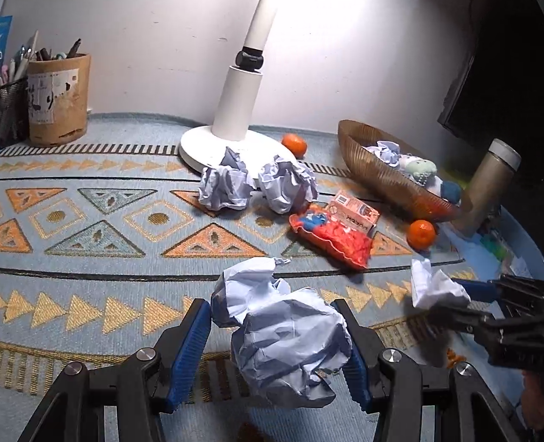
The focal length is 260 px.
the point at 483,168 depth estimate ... 36 centimeters
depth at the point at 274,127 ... 44 centimeters
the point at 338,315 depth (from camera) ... 9 centimeters
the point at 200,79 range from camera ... 35 centimeters
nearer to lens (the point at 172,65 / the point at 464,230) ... the point at 172,65
